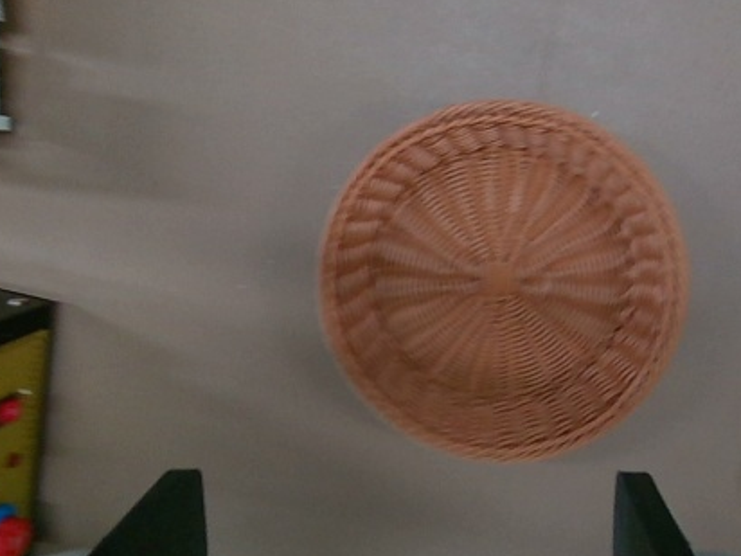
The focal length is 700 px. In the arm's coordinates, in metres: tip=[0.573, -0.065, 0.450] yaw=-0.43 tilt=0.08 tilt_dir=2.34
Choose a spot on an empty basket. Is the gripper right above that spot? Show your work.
Empty basket: at (500, 276)
Where the gripper would land: (489, 249)
Offset right in the picture ≈ 0.010 m
Offset up in the picture ≈ -0.023 m
Picture right, in the arm's axes = (cos(yaw), sin(yaw)) = (cos(-0.43), sin(-0.43)) = (0.909, -0.417)
Picture up, in the arm's axes = (-sin(yaw), cos(yaw)) = (0.417, 0.909)
Move = offset right * picture right + offset up * picture up = 0.010 * (0.909, -0.417) + (-0.023) * (0.417, 0.909) = (-0.001, -0.025) m
Goal = tip + move = (0.573, -0.065) + (-0.001, -0.025) = (0.572, -0.090) m
Distance to move = sqrt((-0.001)^2 + (-0.025)^2) = 0.025 m
Lined up (within 0.02 m)? 0.025 >= 0.02, so no
